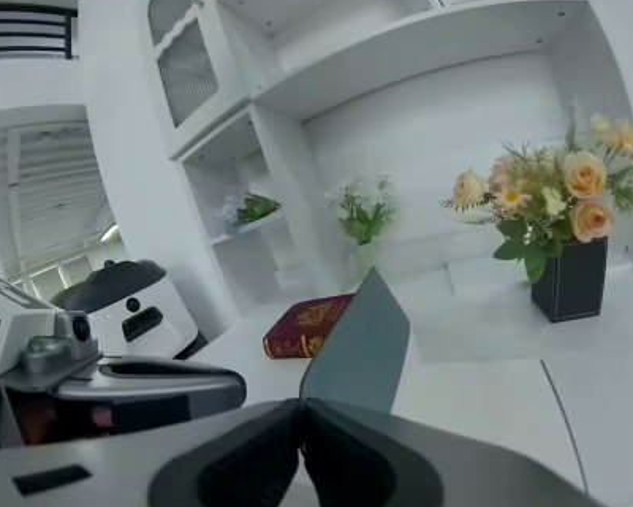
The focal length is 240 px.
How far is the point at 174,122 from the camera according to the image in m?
0.549

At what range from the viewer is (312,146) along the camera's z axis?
2.276 feet

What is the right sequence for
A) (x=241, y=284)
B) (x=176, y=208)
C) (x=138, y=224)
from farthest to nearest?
(x=138, y=224), (x=176, y=208), (x=241, y=284)

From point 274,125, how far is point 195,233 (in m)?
0.681

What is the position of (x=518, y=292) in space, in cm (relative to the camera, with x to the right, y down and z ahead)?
(37.5, 6.1, 36.8)

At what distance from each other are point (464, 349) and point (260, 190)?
2.380 feet

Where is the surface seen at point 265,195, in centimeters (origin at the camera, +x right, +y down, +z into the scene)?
(-17.1, -19.6, 79.0)

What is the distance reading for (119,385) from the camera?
88mm

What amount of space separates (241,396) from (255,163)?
767 mm

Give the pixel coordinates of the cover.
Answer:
(361, 347)

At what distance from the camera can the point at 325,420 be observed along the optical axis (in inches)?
3.20

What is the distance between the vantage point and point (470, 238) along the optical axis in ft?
1.922

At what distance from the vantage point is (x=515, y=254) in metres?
0.252

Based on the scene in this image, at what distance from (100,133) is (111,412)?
1906 millimetres

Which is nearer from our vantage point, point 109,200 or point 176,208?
point 176,208

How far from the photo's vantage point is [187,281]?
113.3 cm

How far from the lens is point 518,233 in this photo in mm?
242
